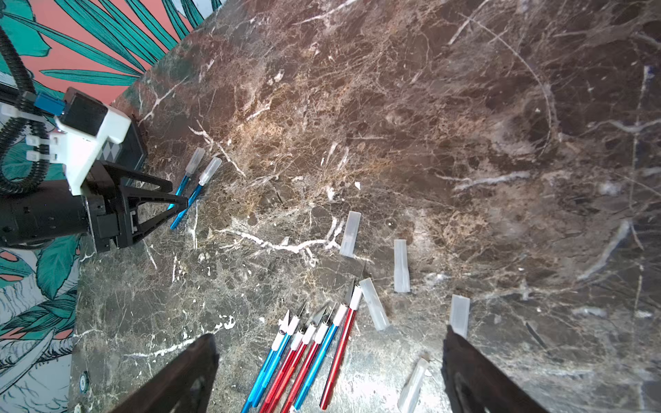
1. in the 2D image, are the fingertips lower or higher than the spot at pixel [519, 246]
lower
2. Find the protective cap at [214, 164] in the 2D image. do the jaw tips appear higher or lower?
lower
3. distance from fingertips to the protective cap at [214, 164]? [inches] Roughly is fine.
12 in
